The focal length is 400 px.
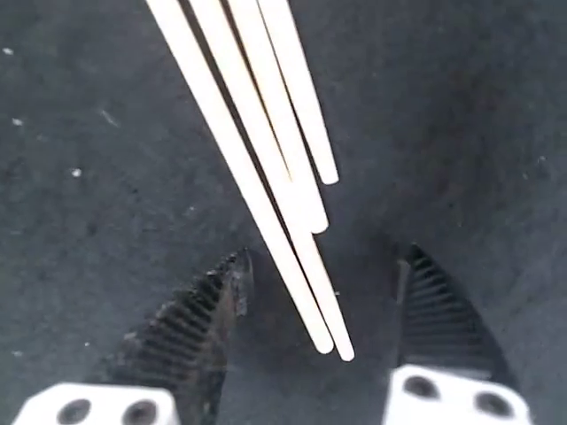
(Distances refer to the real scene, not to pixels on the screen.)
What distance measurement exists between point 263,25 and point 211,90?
2.0 cm

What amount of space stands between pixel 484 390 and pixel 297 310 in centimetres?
6.2

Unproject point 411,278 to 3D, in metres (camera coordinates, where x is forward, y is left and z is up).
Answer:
(0.108, -0.036, -0.019)

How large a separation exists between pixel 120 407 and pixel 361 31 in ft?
0.325

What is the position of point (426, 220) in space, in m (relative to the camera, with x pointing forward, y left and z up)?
(0.123, -0.045, -0.004)

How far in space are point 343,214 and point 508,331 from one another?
0.079 metres

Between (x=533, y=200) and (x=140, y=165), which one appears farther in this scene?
(x=533, y=200)

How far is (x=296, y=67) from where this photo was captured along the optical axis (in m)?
0.102

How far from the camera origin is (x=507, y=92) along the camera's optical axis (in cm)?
11.3

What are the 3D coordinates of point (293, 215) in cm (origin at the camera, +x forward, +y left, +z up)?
(11.6, -0.4, -0.2)

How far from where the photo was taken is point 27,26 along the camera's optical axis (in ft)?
0.299

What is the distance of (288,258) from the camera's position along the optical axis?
12.0 cm

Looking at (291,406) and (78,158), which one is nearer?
(78,158)

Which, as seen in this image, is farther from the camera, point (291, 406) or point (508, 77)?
point (291, 406)

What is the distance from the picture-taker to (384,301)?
13.2 cm

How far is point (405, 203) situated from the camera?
0.121 m

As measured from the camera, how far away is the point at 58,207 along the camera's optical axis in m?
0.105

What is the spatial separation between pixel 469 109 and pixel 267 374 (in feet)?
0.339

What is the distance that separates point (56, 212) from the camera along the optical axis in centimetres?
10.6

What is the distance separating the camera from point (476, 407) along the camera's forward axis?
0.238 feet
